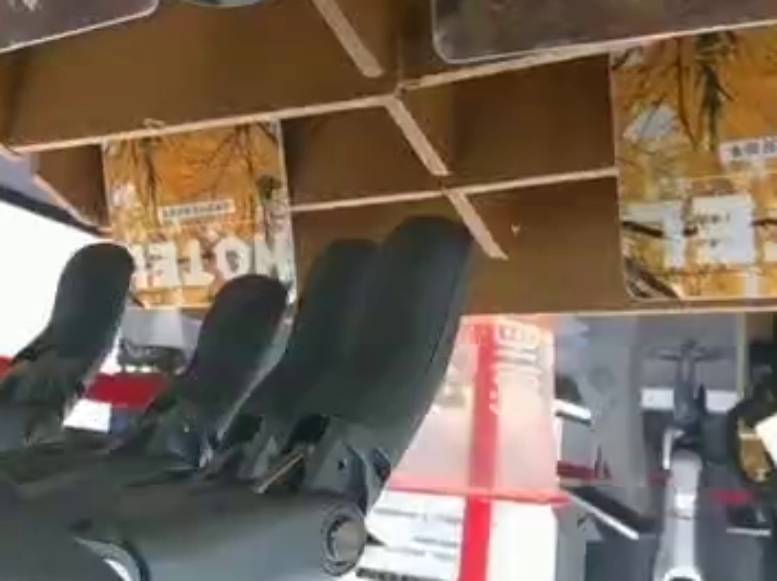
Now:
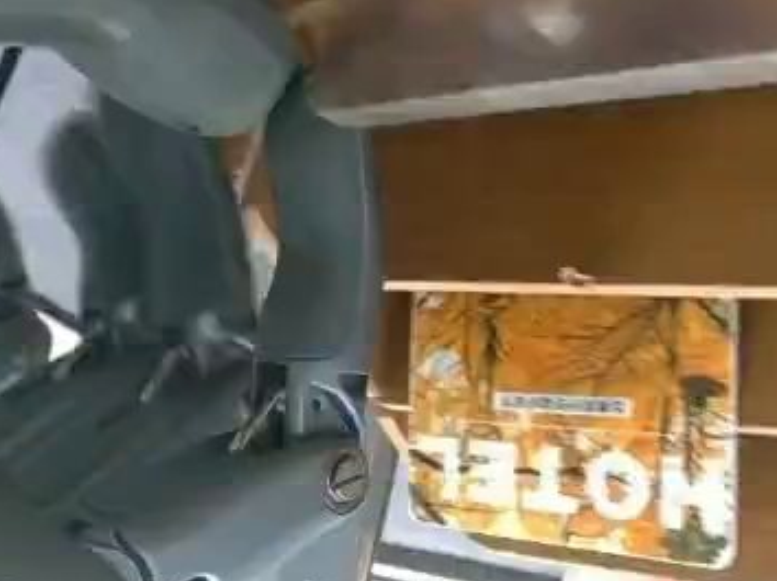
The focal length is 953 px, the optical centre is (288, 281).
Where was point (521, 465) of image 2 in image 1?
[180, 257]
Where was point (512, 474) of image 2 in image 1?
[175, 264]
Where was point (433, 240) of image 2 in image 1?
[87, 108]
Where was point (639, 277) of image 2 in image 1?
[192, 117]
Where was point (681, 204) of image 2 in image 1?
[214, 64]
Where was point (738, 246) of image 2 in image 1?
[241, 89]
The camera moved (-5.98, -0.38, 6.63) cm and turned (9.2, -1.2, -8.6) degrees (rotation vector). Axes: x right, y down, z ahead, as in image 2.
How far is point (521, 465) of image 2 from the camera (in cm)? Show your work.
In image 1: (180, 257)
Lens distortion: small
Without the rotation = (180, 257) rotated by (-9.2, 1.2, 8.6) degrees = (193, 396)
Parallax in x = 193 - 521 = -328 px
Pixels from centre = 193 - 288 = -95 px
Depth = (focal length * move right - pixels from centre * move ahead) / parallax = (953 * (-5.98) - (-95) * 6.63) / (-328) = (-5698.94 - (-629.85)) / (-328) = -5069.09 / (-328) = 15.5 cm
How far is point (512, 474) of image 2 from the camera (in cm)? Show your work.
In image 1: (175, 264)
Lens distortion: small
Without the rotation = (175, 264) rotated by (-9.2, 1.2, 8.6) degrees = (187, 402)
Parallax in x = 187 - 512 = -325 px
Pixels from centre = 187 - 288 = -101 px
Depth = (focal length * move right - pixels from centre * move ahead) / parallax = (953 * (-5.98) - (-101) * 6.63) / (-325) = (-5698.94 - (-669.63)) / (-325) = -5029.31 / (-325) = 15.5 cm
